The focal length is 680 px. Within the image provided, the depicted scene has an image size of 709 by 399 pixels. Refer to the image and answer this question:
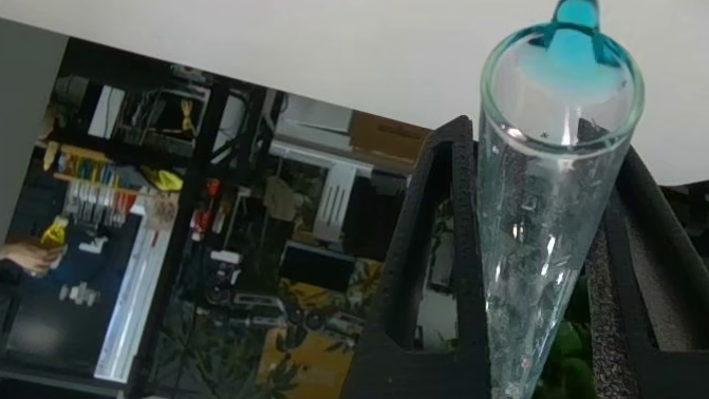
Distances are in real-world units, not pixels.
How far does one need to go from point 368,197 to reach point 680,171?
8.762 ft

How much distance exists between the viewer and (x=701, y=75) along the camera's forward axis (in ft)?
0.798

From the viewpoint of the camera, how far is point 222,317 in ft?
9.496

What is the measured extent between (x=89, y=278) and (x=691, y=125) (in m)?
3.600

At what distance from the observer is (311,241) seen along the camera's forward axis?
301.1 centimetres

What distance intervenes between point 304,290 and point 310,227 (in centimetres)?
27.0

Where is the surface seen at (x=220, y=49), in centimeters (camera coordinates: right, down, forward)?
(-7.6, -8.9, 41.3)

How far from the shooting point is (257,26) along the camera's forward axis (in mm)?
348

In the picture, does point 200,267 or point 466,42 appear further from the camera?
point 200,267

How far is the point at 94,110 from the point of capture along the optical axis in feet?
8.883

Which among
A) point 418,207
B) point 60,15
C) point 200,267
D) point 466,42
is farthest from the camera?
point 200,267

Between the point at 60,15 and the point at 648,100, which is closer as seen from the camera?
the point at 648,100

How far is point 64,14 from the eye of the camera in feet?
1.428

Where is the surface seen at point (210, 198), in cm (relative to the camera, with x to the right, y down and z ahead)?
(-42.3, -0.5, 218.4)

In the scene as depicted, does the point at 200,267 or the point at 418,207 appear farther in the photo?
the point at 200,267

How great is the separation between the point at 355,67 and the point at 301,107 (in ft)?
7.951

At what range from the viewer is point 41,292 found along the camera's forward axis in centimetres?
360.0

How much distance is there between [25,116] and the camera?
87.3 centimetres

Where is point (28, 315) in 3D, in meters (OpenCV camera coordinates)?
(-1.536, 0.548, 3.602)

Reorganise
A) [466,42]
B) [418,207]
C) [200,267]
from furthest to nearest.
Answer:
[200,267]
[466,42]
[418,207]

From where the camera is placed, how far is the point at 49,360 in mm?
3589

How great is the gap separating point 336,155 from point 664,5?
8.523 feet

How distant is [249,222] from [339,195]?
0.398 meters
